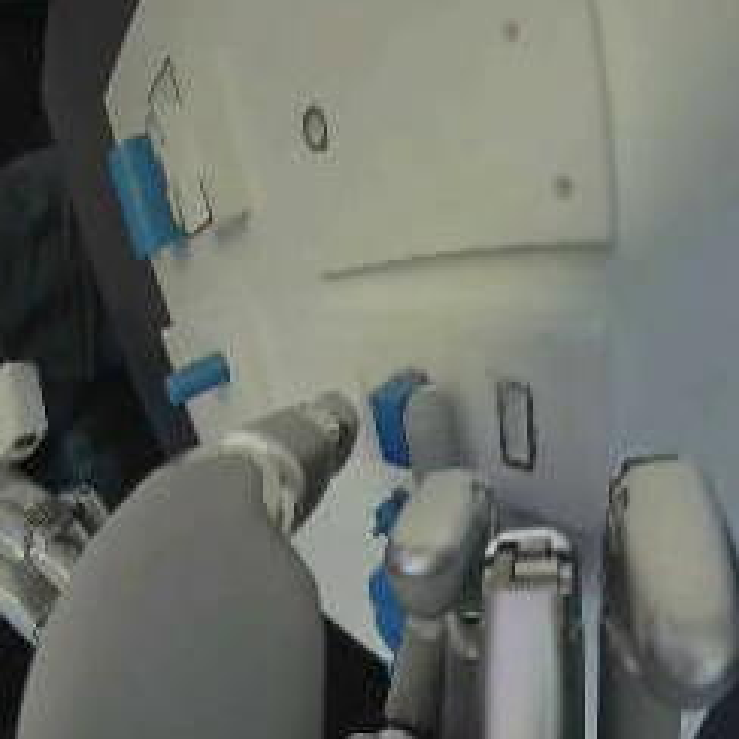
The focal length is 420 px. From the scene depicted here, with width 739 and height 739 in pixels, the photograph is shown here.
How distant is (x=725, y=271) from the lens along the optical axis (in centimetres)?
7.4

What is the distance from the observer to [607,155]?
85mm

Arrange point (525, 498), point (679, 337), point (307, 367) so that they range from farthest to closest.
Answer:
1. point (307, 367)
2. point (525, 498)
3. point (679, 337)

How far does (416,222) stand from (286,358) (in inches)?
3.91

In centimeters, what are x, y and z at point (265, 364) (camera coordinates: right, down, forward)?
(-5.4, -0.3, 21.6)

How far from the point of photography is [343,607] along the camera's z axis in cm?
26.1

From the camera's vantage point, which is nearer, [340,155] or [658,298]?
[658,298]

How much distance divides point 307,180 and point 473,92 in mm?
70

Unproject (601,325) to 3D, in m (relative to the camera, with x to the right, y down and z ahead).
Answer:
(0.059, -0.012, 0.098)

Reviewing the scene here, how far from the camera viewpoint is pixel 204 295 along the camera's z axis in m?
0.246

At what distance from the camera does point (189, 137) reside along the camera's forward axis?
0.182m

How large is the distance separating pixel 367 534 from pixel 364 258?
0.396ft

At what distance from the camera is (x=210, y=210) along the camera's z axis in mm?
181

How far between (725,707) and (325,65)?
0.221 meters

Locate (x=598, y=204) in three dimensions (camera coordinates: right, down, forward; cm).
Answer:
(5.1, -3.3, 8.7)

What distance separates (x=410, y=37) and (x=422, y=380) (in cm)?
8.4

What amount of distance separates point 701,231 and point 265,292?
0.563 feet

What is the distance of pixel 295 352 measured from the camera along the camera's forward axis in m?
0.194

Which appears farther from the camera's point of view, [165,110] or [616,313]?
[165,110]

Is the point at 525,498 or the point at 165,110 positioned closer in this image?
the point at 525,498

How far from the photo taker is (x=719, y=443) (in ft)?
0.268

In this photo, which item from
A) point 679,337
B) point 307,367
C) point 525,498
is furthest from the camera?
point 307,367

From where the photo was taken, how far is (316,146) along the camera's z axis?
142 mm
